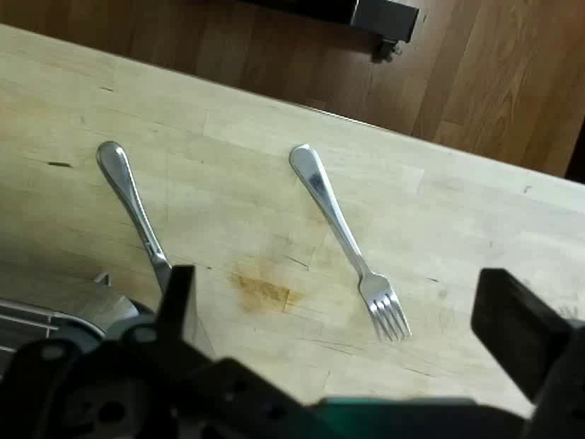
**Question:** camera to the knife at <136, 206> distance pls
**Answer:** 45.9 cm

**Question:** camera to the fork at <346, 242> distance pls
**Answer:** 47.6 cm

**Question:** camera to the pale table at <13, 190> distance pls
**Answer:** 45.7 cm

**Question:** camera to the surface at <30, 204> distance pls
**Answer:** 46.0 cm

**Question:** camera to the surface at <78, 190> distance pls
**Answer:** 45.8 cm

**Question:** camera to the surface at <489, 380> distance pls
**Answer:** 51.1 cm

